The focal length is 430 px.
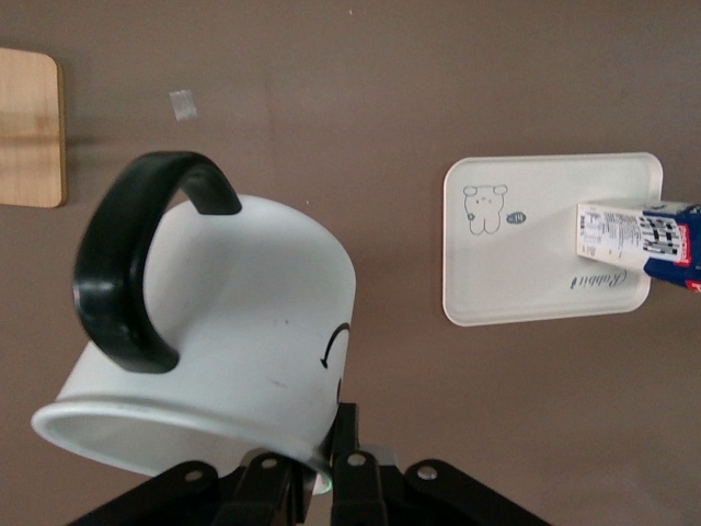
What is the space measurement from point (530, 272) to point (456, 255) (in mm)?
110

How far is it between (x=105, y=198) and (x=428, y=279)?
48.8 centimetres

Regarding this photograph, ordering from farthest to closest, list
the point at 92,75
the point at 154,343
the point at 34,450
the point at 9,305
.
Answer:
the point at 34,450
the point at 9,305
the point at 92,75
the point at 154,343

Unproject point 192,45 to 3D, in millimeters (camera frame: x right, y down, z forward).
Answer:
(-178, -244, 463)

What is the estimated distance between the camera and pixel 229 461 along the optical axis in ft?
0.550

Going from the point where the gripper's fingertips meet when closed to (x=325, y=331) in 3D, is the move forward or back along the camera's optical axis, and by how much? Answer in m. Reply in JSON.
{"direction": "back", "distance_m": 0.021}

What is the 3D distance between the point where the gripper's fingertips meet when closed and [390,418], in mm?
459

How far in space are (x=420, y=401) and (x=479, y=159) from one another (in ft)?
1.101

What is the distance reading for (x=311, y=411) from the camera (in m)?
0.132

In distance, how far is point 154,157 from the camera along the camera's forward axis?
4.16 inches

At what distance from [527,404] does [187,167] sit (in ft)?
2.078

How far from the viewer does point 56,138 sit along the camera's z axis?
1.492ft

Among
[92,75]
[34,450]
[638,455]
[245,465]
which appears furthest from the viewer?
[638,455]

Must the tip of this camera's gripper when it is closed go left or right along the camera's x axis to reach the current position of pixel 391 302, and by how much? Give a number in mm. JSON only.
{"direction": "right", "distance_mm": 59}

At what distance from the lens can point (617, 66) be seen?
534 mm

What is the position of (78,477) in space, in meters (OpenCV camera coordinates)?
(-0.360, 0.273, 0.549)

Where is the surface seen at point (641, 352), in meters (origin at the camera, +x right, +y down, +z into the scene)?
(0.429, 0.126, 0.629)

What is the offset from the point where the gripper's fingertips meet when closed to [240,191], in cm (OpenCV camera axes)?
(-12.4, -15.3, 33.8)

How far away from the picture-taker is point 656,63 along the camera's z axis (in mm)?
539

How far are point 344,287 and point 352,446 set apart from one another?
0.186 ft

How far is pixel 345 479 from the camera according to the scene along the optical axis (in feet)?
0.351

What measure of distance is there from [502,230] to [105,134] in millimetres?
489

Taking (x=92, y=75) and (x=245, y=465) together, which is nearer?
(x=245, y=465)

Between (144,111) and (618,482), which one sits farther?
(618,482)

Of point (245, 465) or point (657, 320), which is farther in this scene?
point (657, 320)

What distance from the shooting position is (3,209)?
471 mm

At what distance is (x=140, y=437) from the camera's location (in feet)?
0.542
